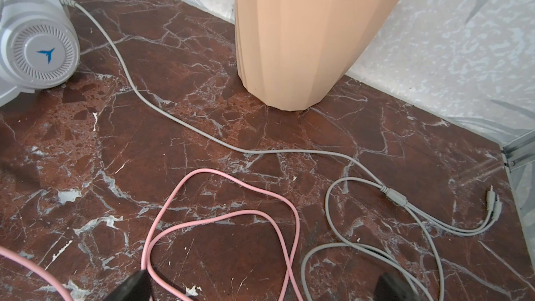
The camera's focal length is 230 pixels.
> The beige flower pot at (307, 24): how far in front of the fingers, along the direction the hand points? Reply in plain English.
Approximately 18.9 centimeters.
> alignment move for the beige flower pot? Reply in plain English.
5.0 centimeters right and 8.9 centimeters up, then it's aligned.
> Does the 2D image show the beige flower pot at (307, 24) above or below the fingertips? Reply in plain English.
The beige flower pot at (307, 24) appears above the fingertips in the 2D image.
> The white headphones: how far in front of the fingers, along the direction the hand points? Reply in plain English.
About 19.4 centimeters, forward only.
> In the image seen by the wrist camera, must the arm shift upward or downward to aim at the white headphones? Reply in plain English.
It's up.
